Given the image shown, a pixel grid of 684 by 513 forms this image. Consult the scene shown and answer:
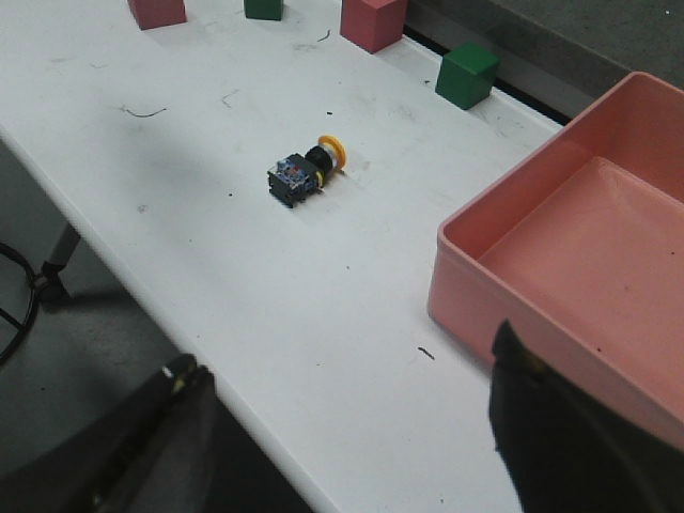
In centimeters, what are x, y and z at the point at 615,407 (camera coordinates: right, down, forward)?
(17.1, 10.1, 32.9)

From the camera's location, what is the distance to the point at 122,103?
58.6 centimetres

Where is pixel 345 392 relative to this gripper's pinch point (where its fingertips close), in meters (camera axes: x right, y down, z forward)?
(0.002, 0.081, 0.283)

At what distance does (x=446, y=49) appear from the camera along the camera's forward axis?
2.231ft

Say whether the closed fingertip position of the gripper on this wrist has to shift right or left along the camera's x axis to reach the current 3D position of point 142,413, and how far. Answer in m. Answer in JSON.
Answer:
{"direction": "left", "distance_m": 0.035}

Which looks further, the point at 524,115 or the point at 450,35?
the point at 450,35

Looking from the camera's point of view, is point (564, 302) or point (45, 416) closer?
point (564, 302)

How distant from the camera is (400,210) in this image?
0.519m

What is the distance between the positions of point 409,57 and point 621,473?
66.8 cm

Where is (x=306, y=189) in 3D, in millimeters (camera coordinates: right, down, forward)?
(-32, -52, 508)

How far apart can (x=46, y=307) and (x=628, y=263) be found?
1210 mm

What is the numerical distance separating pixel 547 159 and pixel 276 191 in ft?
0.812

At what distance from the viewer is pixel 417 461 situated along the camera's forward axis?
37.2 cm

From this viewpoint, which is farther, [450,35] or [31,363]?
[31,363]

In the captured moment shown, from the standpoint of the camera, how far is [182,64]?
2.088ft

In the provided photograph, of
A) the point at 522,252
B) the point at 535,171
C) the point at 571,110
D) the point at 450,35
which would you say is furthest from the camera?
the point at 450,35

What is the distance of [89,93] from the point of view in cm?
59.2

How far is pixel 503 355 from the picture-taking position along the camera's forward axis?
0.106m

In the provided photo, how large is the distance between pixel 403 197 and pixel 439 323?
149mm

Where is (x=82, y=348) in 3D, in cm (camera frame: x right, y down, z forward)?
(-56.7, 23.3, 117.6)

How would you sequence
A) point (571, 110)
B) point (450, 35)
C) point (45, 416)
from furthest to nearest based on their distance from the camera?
point (45, 416), point (450, 35), point (571, 110)

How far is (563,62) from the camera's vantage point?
1.857ft

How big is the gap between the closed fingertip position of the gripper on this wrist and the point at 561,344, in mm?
257

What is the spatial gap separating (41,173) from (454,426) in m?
0.444

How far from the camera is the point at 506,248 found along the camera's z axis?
0.489 m

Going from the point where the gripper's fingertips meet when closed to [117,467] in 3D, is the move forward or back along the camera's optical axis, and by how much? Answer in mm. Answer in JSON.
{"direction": "back", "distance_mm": 43}

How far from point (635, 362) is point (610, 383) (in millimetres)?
129
